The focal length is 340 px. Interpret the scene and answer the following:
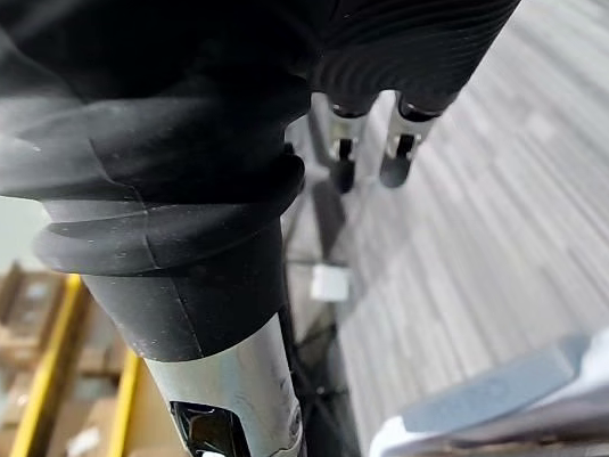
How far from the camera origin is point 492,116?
0.825 m

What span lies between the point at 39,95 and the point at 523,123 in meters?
0.895

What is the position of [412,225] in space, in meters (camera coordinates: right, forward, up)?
(0.322, 1.034, 0.010)

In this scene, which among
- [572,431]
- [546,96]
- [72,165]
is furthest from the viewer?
[546,96]

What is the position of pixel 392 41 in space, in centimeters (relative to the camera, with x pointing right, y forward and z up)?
(2.0, 8.1, 4.3)

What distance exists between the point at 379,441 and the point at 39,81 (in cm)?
32.0

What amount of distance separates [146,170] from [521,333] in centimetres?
83.7

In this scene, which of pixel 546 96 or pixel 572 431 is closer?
pixel 572 431

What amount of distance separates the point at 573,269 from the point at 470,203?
27.5 cm

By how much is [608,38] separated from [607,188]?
27.6 centimetres

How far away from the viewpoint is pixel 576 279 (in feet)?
2.048

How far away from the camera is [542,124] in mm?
717

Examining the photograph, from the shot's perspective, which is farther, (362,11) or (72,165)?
(362,11)

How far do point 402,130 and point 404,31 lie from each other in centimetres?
7.0

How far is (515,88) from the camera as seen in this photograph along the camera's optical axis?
0.781 meters

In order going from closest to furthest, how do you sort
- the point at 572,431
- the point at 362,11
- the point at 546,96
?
the point at 362,11, the point at 572,431, the point at 546,96

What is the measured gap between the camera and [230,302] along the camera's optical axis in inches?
2.81

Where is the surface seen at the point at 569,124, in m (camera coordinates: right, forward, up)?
(0.503, 0.666, 0.197)

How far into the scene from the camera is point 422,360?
945 mm

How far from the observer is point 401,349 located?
3.369 feet

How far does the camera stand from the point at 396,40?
81 millimetres

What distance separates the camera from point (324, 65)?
0.298ft

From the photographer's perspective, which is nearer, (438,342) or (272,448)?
(272,448)
